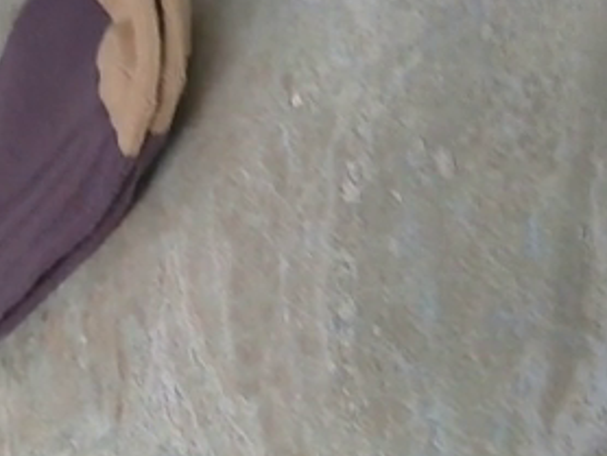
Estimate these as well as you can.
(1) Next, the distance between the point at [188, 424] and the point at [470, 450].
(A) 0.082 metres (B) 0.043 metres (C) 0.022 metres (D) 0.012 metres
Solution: (A) 0.082 metres
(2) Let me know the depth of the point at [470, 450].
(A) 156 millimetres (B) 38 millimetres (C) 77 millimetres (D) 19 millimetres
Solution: (A) 156 millimetres
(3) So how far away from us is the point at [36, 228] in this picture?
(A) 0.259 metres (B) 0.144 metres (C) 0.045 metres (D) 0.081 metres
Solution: (A) 0.259 metres
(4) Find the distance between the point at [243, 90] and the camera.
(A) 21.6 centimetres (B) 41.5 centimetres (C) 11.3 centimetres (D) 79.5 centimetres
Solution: (A) 21.6 centimetres
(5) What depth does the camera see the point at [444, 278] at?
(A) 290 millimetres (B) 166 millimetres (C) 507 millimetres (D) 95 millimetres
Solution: (B) 166 millimetres
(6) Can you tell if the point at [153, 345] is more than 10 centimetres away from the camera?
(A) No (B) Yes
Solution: (B) Yes
